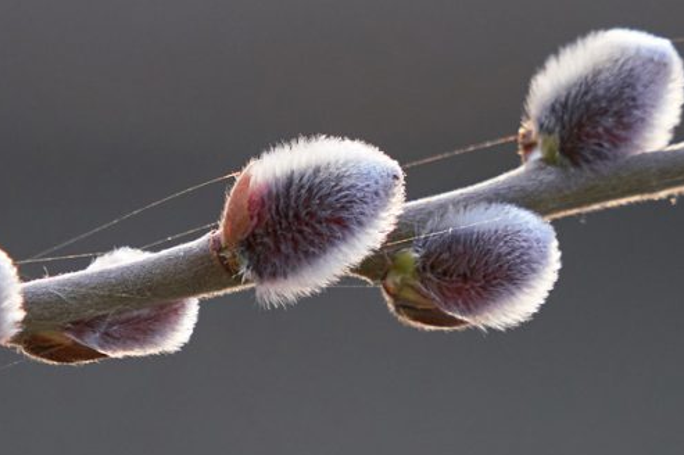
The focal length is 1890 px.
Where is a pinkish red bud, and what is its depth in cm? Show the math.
Position in the image: (308, 215)
Opposite edges: (226, 268), (393, 160)
Size in pixels = √((393 - 226)² + (268 - 160)²) = 199 px
Real size ≈ 1.5 cm
Depth = focal length · real size / size in pixels = 1890 · 1.5 / 199 = 14.2 cm
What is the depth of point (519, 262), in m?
0.145
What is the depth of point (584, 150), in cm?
15.1
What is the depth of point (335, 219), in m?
0.142
